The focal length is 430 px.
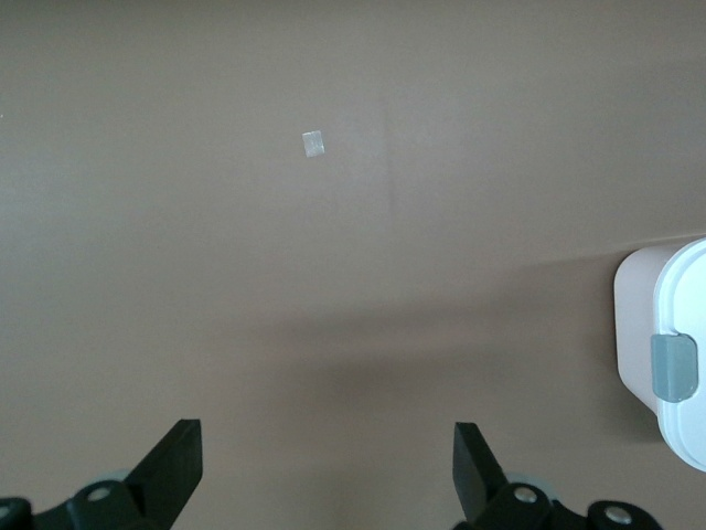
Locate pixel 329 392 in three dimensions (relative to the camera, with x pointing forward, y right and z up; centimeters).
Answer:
(58.3, -3.7, -16.7)

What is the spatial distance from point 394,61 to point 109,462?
0.680 meters

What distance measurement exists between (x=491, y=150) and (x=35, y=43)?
1.944 feet

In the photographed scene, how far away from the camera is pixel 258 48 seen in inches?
20.74

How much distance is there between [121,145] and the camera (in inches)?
21.78

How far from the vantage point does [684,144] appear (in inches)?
20.14

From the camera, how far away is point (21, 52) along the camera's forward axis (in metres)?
0.544

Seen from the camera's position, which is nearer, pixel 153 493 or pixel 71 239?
pixel 153 493

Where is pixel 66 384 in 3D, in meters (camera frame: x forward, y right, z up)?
(0.606, -0.414, -0.164)

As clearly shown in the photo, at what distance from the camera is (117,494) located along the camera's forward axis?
0.104 m

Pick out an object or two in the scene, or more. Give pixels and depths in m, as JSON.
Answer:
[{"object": "box", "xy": [667, 348], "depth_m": 0.399}]

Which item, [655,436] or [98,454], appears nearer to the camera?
[655,436]

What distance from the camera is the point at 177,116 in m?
0.544

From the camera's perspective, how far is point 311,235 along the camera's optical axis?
1.819 ft

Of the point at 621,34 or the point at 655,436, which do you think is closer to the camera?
the point at 621,34

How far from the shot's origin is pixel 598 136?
20.34 inches

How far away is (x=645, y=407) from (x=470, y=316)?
26.3 centimetres

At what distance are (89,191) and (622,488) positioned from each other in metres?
0.819
